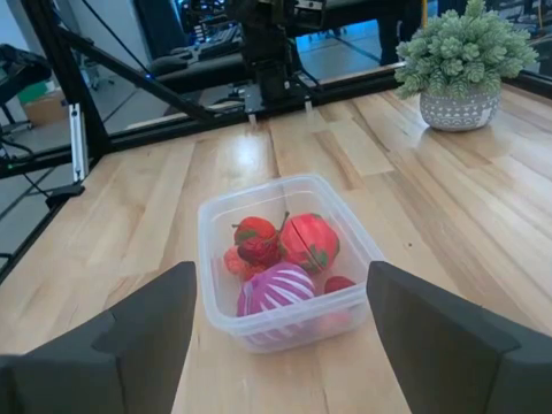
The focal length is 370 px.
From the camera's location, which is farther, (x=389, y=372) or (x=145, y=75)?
(x=145, y=75)

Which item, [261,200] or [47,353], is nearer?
[47,353]

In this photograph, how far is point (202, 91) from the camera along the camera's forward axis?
1007 mm

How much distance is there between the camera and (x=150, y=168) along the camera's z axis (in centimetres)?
61.3

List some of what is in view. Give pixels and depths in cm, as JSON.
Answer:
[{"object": "tupperware", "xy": [267, 332], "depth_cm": 23.9}]

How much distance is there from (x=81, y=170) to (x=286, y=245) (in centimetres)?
49.6

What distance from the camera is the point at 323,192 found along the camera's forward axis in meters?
0.344

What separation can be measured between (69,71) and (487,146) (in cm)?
66.3

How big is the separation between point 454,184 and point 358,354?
0.236 metres

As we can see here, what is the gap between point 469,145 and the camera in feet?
1.531

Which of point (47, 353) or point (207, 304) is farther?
point (207, 304)

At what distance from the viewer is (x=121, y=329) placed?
63 mm

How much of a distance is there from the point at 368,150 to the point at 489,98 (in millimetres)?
151

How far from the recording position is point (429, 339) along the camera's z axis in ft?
0.258

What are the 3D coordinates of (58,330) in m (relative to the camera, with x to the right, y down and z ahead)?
(-0.195, 0.111, 0.319)

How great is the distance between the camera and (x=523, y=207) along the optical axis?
1.142ft

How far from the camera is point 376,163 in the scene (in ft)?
1.549

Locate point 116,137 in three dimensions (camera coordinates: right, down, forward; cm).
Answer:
(-32.9, -14.4, 75.0)
